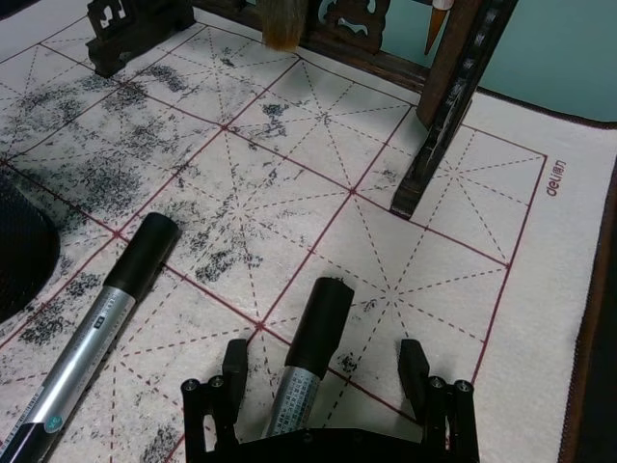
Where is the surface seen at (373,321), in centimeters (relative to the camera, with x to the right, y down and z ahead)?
(3.4, 4.5, 19.2)

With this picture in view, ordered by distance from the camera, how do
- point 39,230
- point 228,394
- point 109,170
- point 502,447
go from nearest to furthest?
point 228,394 → point 502,447 → point 39,230 → point 109,170

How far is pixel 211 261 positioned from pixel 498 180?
18.7cm

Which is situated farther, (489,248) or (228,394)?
(489,248)

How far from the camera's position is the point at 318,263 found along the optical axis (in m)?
0.209

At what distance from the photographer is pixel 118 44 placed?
0.945 feet

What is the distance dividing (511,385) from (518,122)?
191 millimetres

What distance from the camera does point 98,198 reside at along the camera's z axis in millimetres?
229

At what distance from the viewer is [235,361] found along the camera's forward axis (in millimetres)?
146

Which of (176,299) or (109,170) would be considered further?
(109,170)

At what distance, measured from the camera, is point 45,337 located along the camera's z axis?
0.184m

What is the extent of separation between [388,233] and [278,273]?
0.068m

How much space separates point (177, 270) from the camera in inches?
8.06

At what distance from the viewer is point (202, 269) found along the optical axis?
20.6 cm

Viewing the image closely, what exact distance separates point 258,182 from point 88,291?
0.112 metres

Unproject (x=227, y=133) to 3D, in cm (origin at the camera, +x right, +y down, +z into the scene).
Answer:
(-5.4, -6.7, 26.0)

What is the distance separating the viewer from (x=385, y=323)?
19.1cm

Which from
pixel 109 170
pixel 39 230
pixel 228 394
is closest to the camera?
pixel 228 394

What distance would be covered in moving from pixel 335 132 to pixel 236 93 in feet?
0.273

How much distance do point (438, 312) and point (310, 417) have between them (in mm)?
82

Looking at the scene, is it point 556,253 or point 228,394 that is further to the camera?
point 556,253

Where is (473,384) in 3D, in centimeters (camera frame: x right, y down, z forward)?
(7.8, 7.1, 17.6)

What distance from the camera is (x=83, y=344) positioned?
167 mm
